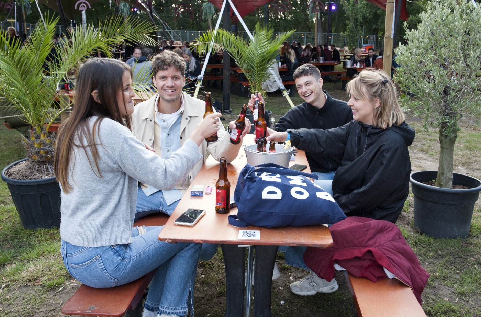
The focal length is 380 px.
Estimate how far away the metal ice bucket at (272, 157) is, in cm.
222.9
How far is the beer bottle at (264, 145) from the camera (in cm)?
249.0
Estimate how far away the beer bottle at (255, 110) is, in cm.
296.5
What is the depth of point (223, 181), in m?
1.937
